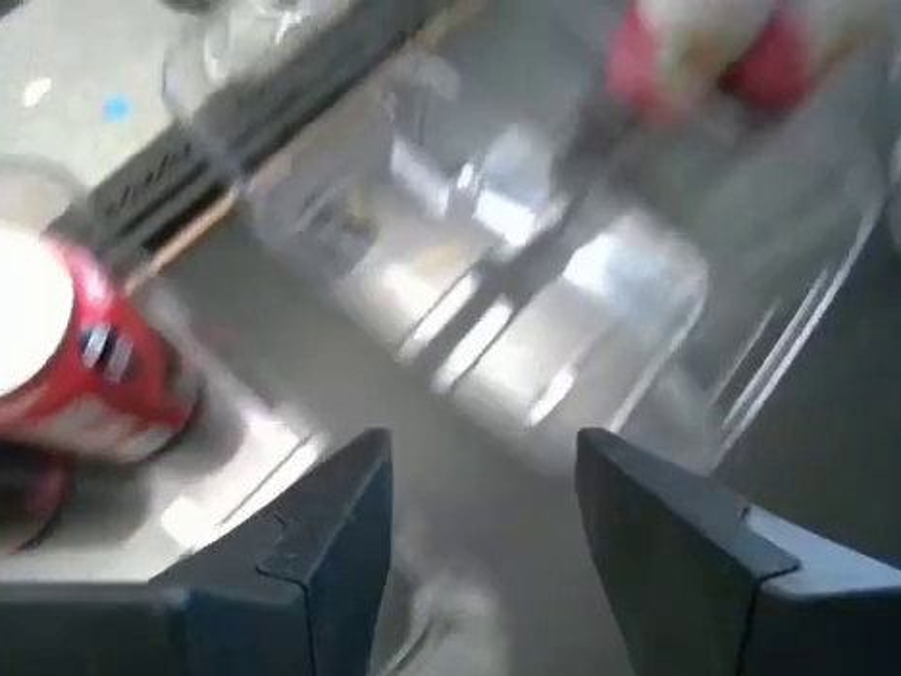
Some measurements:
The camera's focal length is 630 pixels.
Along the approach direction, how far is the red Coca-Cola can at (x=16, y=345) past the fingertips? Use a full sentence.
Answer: Moving straight along its axis, the tool tip reaches the level of the red Coca-Cola can at (x=16, y=345) after 6.7 cm.
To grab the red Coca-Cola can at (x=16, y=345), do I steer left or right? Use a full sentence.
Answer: From the hand's current position, the red Coca-Cola can at (x=16, y=345) is to the left.
